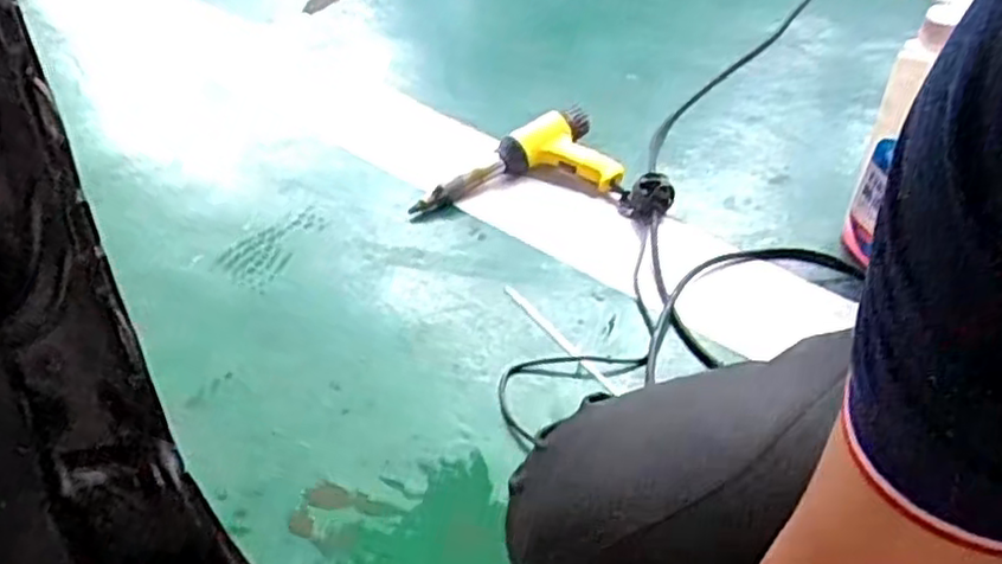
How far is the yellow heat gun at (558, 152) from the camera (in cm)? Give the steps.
Endpoints: (411, 206), (670, 206)
True size ≈ 37.0 cm
Size in the image = 670 - 411 = 259 px
Focal length ≈ 850 px
Depth = focal length × true size / size in the image = 850 × 37.0 / 259 = 121.4 cm
